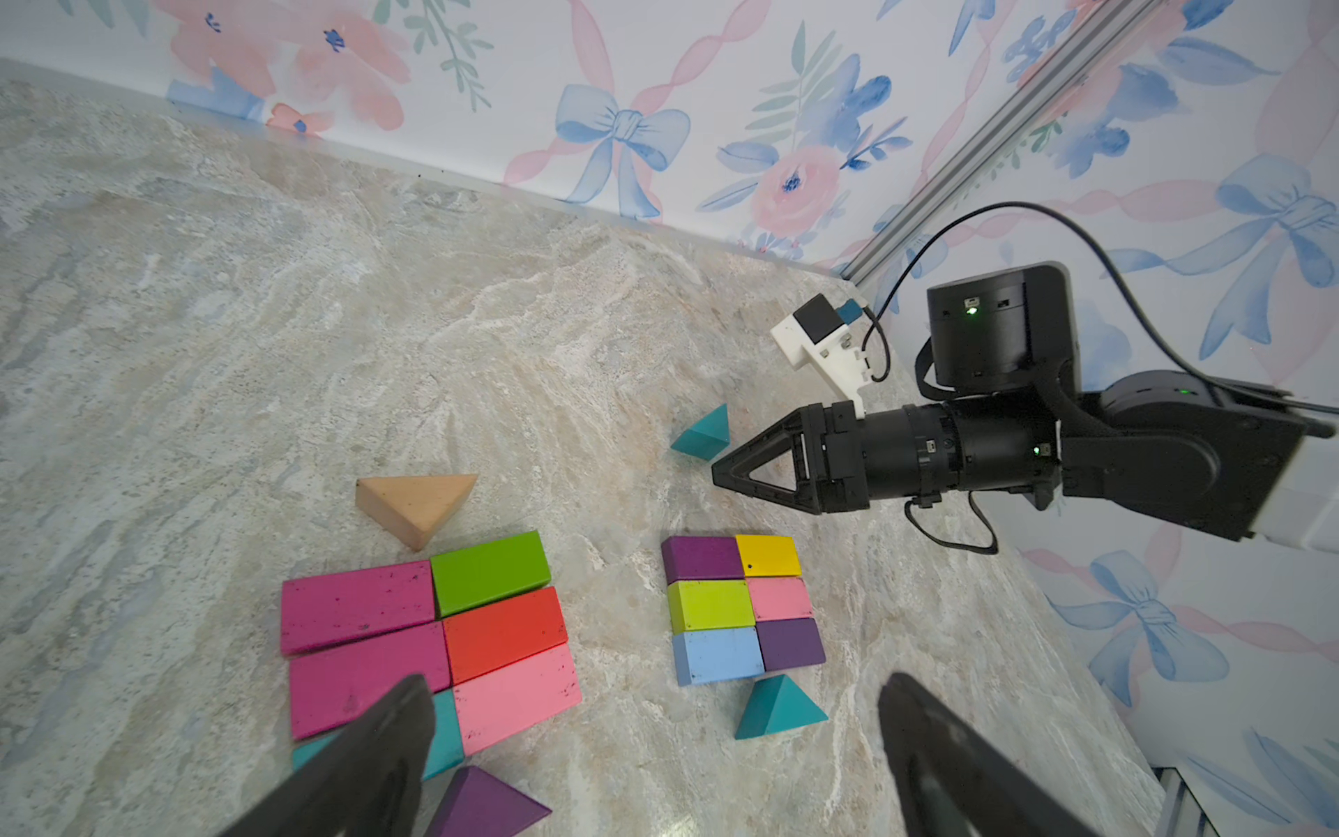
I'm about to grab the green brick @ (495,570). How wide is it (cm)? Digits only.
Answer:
3
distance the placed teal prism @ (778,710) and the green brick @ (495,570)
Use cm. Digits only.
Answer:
19
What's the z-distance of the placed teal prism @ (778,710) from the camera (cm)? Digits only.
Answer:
29
